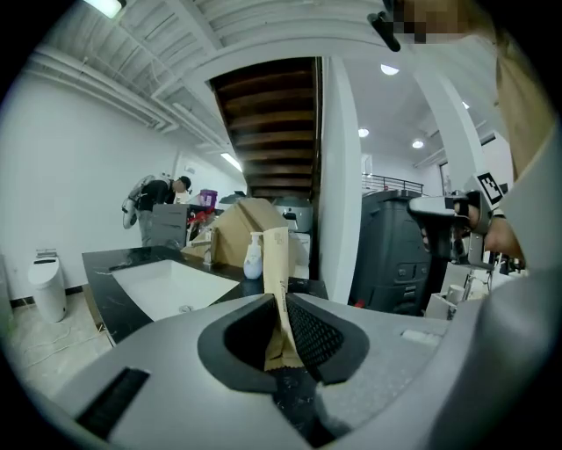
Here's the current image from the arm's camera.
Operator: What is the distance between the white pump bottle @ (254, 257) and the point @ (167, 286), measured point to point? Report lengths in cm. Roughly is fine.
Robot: ~39 cm
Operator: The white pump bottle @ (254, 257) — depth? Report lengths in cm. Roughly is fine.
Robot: ~46 cm
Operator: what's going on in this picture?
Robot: a gripper is holding a narrow tan packet over a work surface in a white-walled room, with people, a big dark bin and wooden stairs around it.
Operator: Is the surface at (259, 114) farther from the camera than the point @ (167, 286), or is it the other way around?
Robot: The surface at (259, 114)
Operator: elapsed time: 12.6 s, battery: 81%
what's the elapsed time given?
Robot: the elapsed time is 12.6 s.
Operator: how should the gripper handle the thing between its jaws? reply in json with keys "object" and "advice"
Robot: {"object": "narrow tan packet", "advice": "hold it with a light, steady squeeze so it doesn't crumple or slip"}
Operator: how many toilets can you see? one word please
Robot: one
